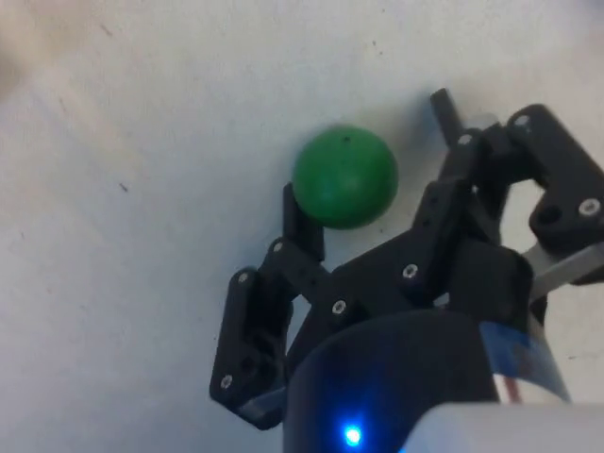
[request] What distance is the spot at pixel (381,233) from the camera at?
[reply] 28.8 centimeters from the camera.
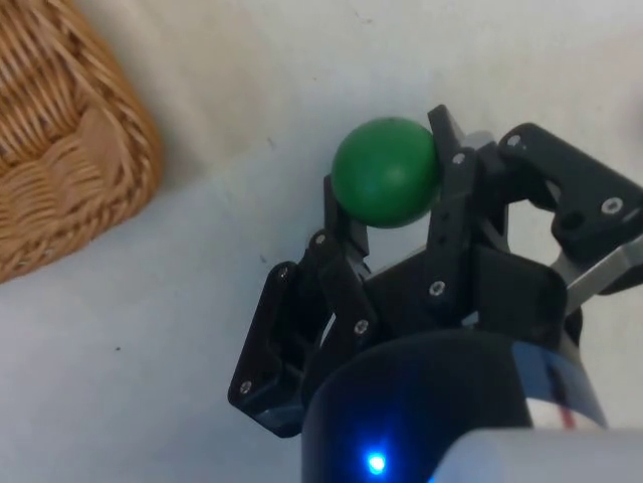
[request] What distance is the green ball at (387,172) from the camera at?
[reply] 19.9 centimeters from the camera.
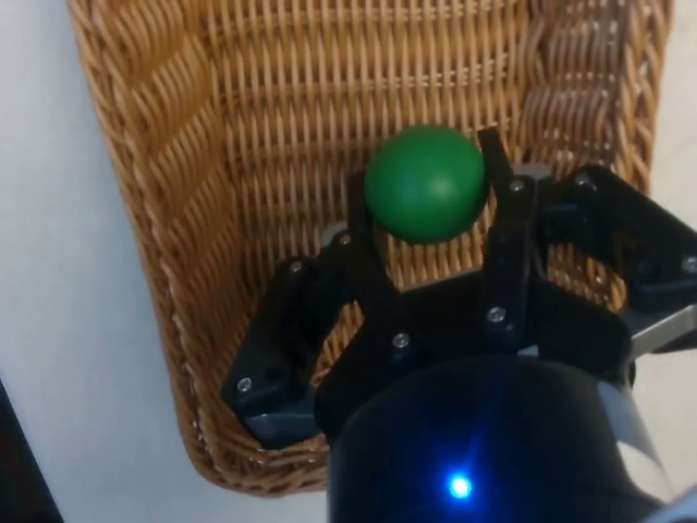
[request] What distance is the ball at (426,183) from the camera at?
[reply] 19.6 centimeters from the camera.
